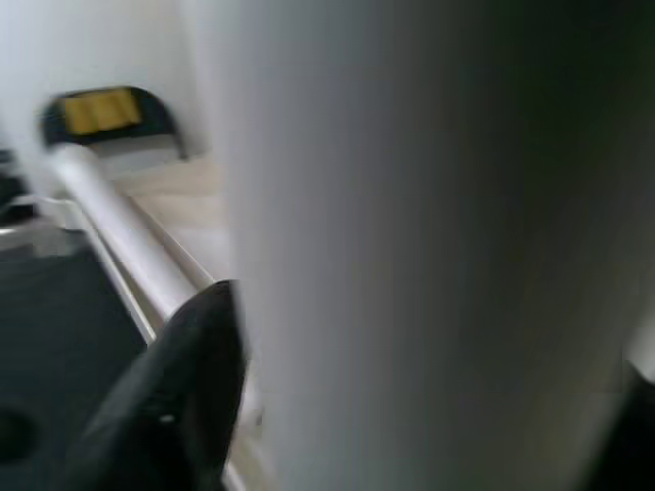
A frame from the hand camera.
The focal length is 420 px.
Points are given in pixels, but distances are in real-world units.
The distance separating the spot at pixel 529,332 and the spot at pixel 609,219 is roughly 2.1 cm.
From the look of it, the spot at pixel 641,173 is 6.3 cm from the camera.
Relative to the camera, the spot at pixel 424,186 sits at a depth of 6.2 cm.
From the look of it, the spot at pixel 448,294 is 6.4 cm from the camera.
The camera sees the spot at pixel 529,332 at a depth of 6.5 cm.
From where the picture was taken, the spot at pixel 524,237 is about 6.1 cm away.
Seen from the camera, the spot at pixel 609,219 lies at a depth of 6.3 cm.
